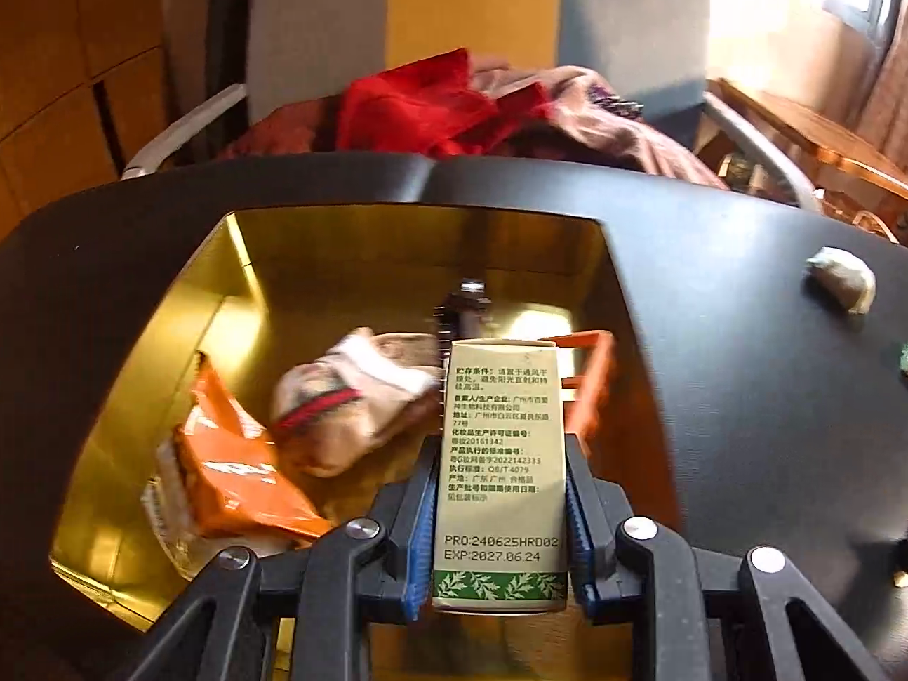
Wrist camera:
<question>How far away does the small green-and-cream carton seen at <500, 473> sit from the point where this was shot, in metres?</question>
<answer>0.10</answer>
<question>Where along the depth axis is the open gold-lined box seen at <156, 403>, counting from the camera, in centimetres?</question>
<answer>20</answer>
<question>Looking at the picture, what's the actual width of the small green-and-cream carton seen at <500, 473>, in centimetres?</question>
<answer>3</answer>
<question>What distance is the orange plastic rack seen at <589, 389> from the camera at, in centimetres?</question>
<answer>19</answer>
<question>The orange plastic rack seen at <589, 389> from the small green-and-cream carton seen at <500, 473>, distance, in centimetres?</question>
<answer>10</answer>
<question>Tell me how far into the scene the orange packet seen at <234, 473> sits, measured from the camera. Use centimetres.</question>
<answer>13</answer>
